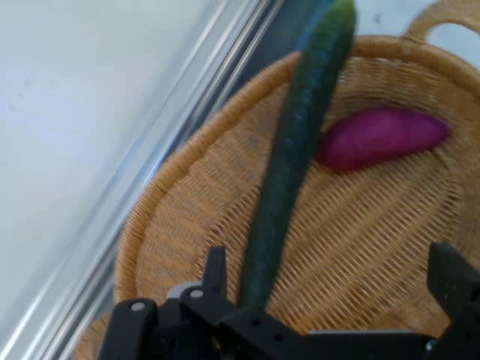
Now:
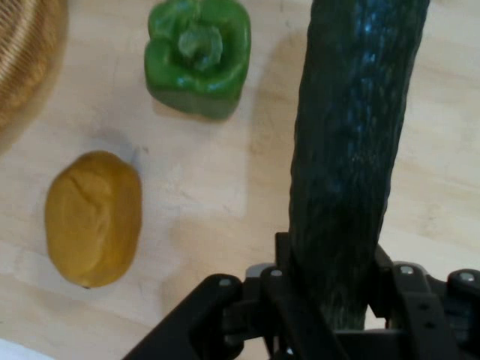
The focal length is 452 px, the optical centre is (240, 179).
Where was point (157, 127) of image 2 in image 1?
out of view
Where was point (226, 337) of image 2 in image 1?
moved
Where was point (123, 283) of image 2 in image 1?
out of view
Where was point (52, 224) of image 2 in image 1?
out of view
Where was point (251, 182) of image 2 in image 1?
out of view
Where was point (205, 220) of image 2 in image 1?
out of view
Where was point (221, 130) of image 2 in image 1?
out of view
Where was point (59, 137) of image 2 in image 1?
out of view
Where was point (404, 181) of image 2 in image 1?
out of view
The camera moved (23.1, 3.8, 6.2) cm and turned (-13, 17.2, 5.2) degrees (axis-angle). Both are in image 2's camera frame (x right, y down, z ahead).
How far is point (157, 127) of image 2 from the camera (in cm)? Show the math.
Same point in image 1: out of view, so can't triangulate
Depth by eye ≈ 35.1 cm
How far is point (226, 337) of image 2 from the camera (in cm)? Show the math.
Same point in image 1: it moved, so can't triangulate
Depth by eye ≈ 13.3 cm
